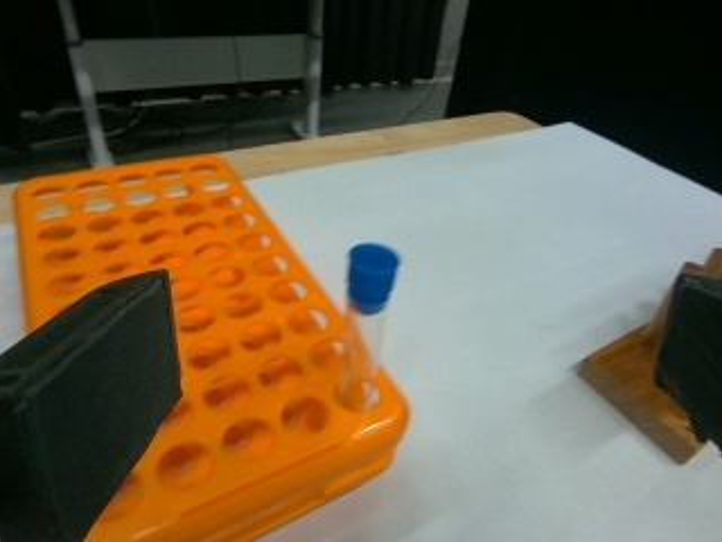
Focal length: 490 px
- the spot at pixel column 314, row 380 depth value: 20.0 cm.
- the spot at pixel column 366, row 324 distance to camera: 16.4 cm.
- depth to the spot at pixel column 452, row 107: 157.8 cm.
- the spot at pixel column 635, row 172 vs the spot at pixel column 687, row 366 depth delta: 44.4 cm.
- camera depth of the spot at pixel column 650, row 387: 25.9 cm.
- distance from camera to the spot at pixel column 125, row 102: 195.9 cm.
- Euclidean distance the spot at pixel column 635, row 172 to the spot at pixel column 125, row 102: 197.7 cm.
